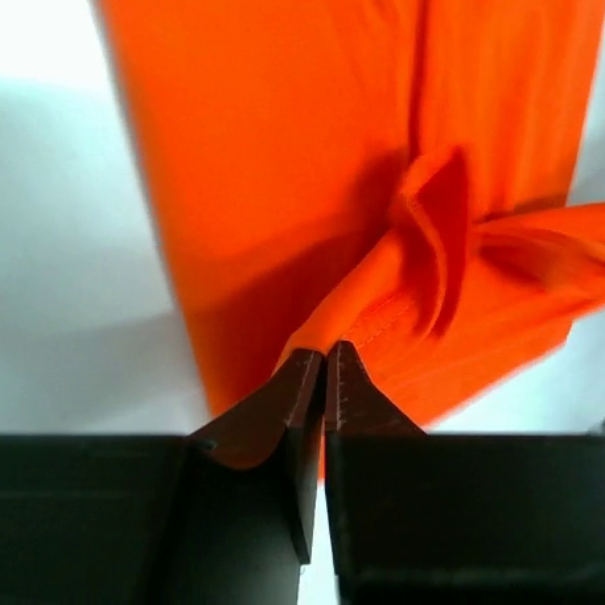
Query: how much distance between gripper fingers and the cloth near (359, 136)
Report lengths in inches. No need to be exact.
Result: 3 in.
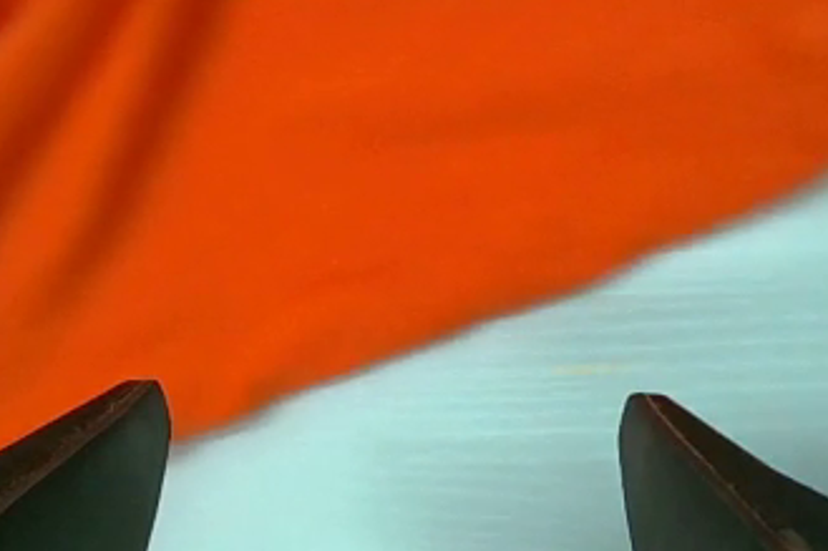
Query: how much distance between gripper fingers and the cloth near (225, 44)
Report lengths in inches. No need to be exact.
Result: 6 in.
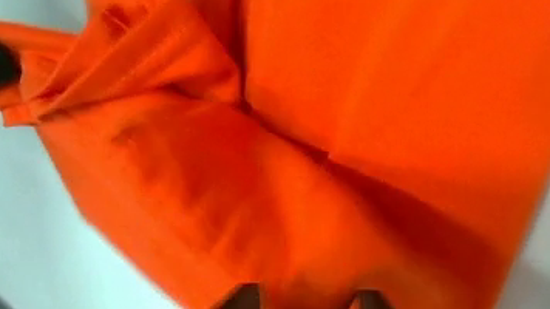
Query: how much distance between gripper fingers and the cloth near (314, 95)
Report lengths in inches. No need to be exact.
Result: 4 in.
